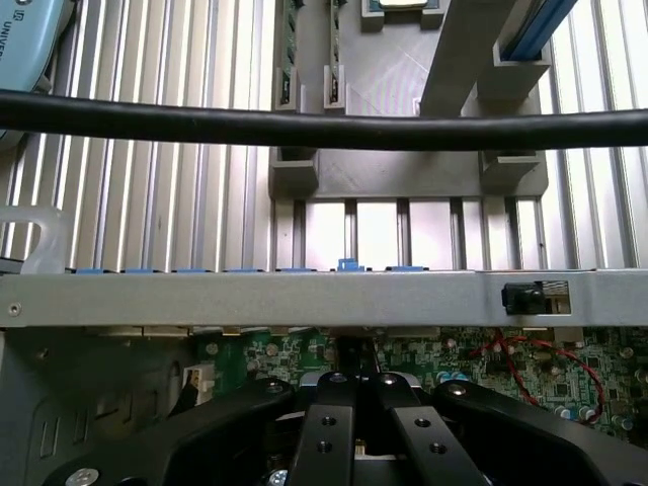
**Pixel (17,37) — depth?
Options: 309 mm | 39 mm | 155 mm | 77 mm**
309 mm

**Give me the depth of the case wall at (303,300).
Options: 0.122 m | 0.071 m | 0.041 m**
0.122 m

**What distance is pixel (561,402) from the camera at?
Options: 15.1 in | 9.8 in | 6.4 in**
9.8 in

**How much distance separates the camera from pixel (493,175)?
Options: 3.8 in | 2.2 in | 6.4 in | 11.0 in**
11.0 in

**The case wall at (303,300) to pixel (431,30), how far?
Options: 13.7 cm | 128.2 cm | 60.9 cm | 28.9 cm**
28.9 cm

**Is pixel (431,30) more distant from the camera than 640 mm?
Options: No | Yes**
No

